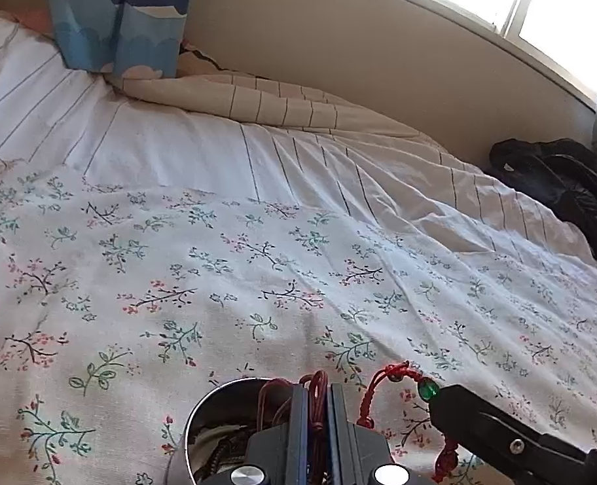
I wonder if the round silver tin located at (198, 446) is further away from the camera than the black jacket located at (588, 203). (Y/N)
N
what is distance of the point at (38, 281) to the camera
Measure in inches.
10.9 inches.
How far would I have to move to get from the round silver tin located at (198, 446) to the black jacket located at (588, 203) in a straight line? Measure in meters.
They're about 0.989 meters apart.
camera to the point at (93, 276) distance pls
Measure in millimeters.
Roughly 300 millimeters.
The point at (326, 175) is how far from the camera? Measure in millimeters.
Roughly 659 millimeters.
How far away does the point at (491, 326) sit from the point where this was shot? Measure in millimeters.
Its depth is about 388 millimeters.
